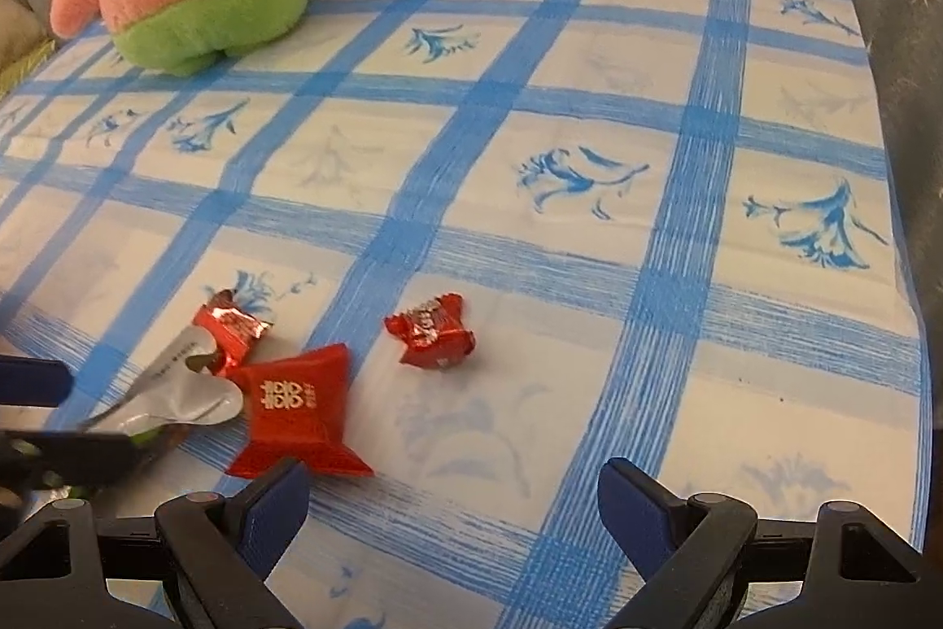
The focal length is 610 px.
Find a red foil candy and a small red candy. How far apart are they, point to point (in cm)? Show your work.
Red foil candy: at (434, 334), depth ≈ 21.3 cm
Small red candy: at (293, 396), depth ≈ 20.2 cm
Offset across the image ≈ 5.2 cm
Depth offset = 21.3 - 20.2 = 1.1 cm
Total distance = √(offset across the image² + depth offset²) = √(5.2² + 1.1²) = 5.3 cm
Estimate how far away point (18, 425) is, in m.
0.253
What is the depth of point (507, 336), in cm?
22.8
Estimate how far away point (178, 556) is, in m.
0.073
